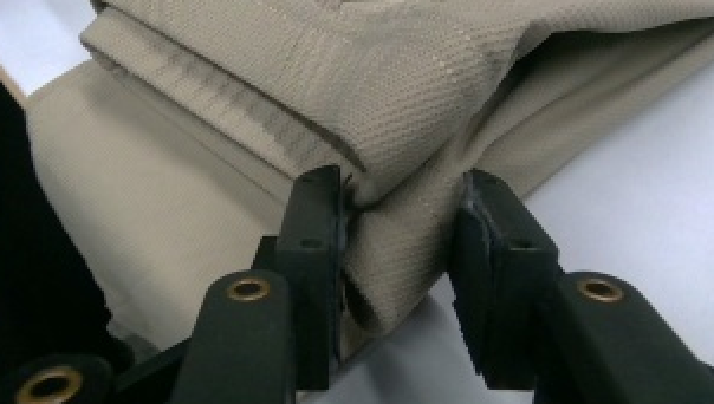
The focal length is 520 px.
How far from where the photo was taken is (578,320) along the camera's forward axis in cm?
6.4

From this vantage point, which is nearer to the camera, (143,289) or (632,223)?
(143,289)

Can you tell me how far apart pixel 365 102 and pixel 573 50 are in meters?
0.066

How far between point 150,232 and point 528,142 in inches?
3.44

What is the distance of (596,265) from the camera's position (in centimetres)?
12.2

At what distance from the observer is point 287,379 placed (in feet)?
0.180

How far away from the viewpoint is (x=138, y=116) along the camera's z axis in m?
0.133

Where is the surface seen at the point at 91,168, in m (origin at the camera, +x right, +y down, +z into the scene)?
(-0.064, -0.008, 0.123)

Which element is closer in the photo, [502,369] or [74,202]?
[502,369]

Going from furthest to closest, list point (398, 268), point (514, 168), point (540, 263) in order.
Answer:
point (514, 168), point (398, 268), point (540, 263)

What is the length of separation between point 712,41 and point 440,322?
0.372 ft

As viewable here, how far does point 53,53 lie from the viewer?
0.168 meters

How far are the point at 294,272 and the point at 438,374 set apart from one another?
2.15 inches

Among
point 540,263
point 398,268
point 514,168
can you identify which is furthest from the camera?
point 514,168

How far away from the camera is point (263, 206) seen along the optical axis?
0.369 ft

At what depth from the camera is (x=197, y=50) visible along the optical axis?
11.8 cm

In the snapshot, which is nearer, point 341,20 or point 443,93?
point 443,93

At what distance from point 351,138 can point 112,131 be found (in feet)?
0.241

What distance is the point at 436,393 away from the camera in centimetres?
10.9

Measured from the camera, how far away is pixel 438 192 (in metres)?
0.099

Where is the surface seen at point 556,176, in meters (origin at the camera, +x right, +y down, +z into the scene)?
(0.047, -0.006, 0.122)

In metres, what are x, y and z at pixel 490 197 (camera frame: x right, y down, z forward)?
(0.022, -0.001, 0.086)

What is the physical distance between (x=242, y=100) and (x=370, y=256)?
0.156 ft
